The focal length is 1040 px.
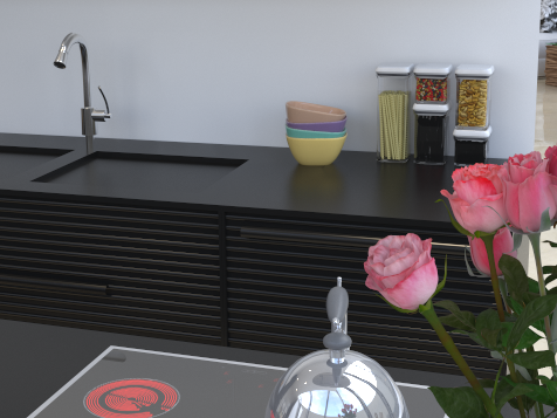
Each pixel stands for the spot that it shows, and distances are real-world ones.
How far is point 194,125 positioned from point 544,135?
5015 millimetres

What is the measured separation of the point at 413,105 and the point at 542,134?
5149mm

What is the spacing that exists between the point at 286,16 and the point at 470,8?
0.62 meters

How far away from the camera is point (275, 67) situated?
3616 mm

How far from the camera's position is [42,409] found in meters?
1.68

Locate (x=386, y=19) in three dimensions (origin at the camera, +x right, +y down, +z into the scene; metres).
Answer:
(0.36, -0.63, 3.46)

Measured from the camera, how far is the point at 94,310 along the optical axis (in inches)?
124

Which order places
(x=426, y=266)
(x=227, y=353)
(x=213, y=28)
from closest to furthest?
(x=426, y=266) < (x=227, y=353) < (x=213, y=28)

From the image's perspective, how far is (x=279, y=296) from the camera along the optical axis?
2.94m

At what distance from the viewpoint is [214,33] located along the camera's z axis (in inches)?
144

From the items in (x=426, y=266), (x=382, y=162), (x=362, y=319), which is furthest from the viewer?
(x=382, y=162)

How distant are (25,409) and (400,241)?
3.46 feet

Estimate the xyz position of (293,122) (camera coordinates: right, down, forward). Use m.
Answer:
(0.05, -0.28, 3.33)

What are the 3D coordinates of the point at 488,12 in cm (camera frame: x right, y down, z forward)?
(67, -63, 337)

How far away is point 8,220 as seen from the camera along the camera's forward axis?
3141 mm

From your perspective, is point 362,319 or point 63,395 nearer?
point 63,395

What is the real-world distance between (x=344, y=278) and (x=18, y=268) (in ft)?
3.38

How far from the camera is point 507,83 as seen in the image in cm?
341

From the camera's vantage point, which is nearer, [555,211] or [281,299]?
[555,211]

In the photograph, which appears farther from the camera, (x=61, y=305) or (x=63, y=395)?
(x=61, y=305)

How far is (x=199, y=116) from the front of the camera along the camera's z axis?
12.3 feet

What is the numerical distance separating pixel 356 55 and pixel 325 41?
4.5 inches

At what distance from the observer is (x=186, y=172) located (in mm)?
3381
